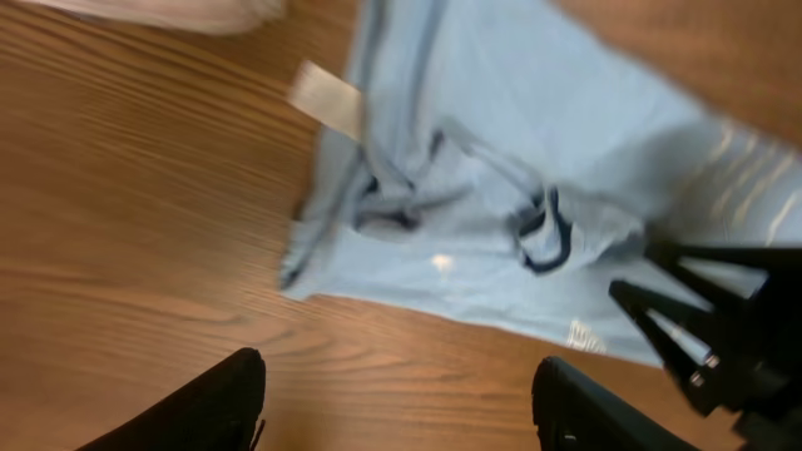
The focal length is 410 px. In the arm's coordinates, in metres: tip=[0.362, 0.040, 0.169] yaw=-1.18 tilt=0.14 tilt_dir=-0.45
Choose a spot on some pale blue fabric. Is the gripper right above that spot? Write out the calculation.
Pale blue fabric: pixel (478, 70)
Where the gripper would land: (373, 183)
Error right in the image ≈ 0.061 m
Error up in the image ≈ 0.066 m
Image right, in the arm's axes = (cos(yaw), sin(yaw)) = (cos(-1.18), sin(-1.18)) = (0.381, -0.925)
Image up, in the arm's axes = (-sin(yaw), cos(yaw)) = (0.925, 0.381)
Move = error right * image right + error up * image up = 0.061 * (0.381, -0.925) + 0.066 * (0.925, 0.381) = (0.084, -0.031) m
Target = tip + move = (0.362, 0.040) + (0.084, -0.031) = (0.446, 0.009) m
Distance to move = sqrt(0.084^2 + (-0.031)^2) = 0.090 m
Lined up (within 0.02 m)? 0.090 >= 0.02, so no
